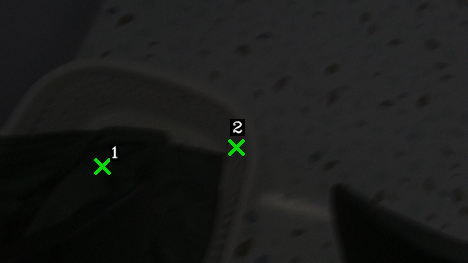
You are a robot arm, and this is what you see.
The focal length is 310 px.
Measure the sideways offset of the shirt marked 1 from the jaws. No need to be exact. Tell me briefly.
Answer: 17 cm to the left, more or less.
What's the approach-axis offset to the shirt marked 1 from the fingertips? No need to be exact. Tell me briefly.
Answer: 13 cm from the fingertips.
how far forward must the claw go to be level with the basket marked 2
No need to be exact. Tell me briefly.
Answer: Looks like 15 cm.
